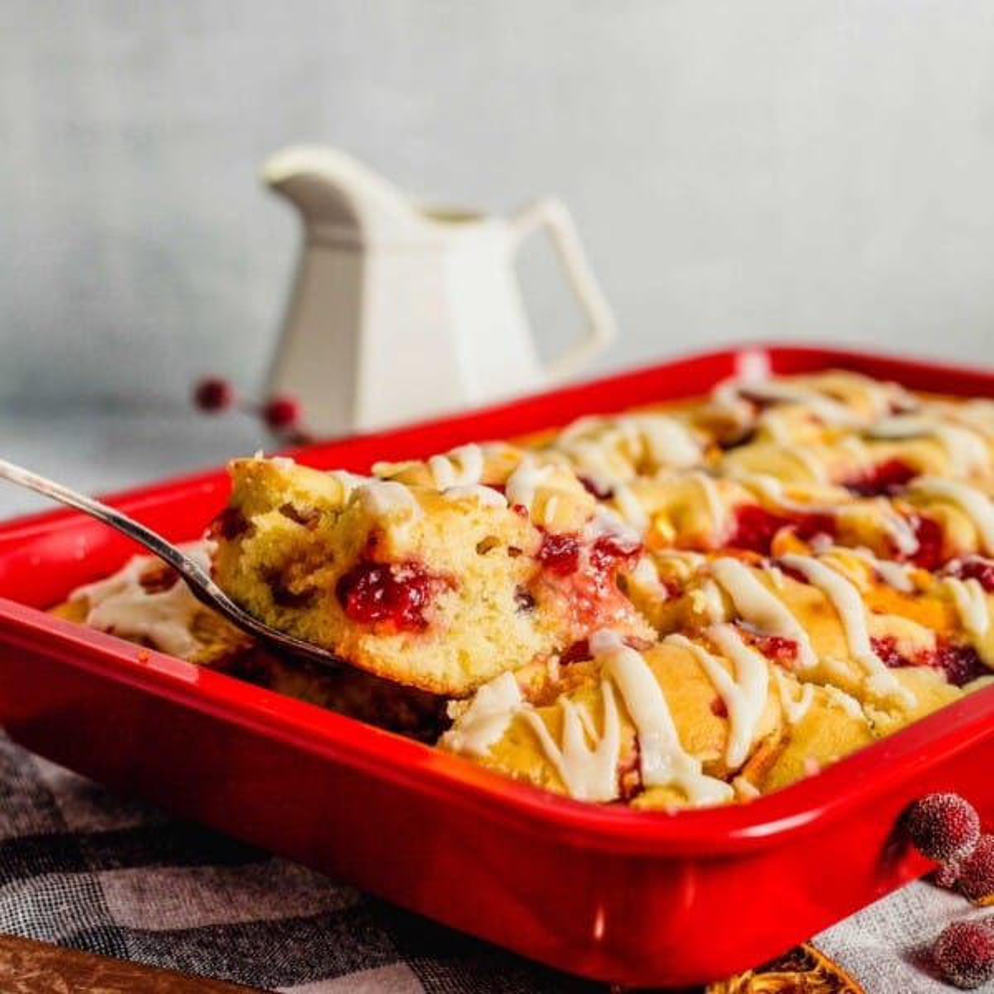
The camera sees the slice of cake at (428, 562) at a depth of 567mm.
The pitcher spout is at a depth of 828mm.
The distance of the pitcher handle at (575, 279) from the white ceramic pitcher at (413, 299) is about 76mm.
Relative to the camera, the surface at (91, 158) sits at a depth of 962mm.
